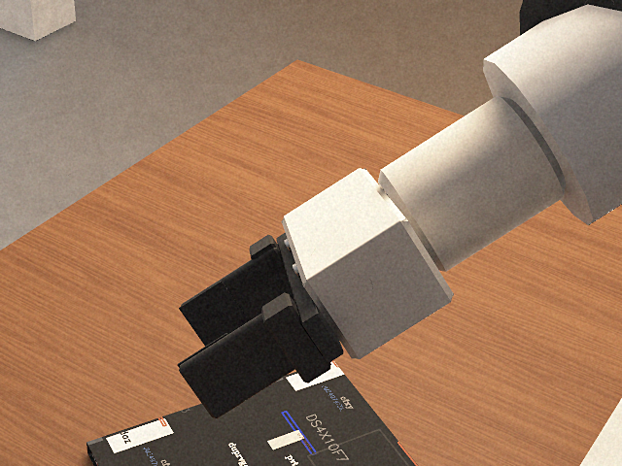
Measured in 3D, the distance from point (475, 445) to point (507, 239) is 26.6 centimetres.
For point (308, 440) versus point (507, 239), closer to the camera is point (308, 440).
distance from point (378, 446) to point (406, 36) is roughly 231.3 centimetres
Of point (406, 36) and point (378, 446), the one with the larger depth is point (406, 36).
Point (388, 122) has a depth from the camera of 122.3 centimetres.
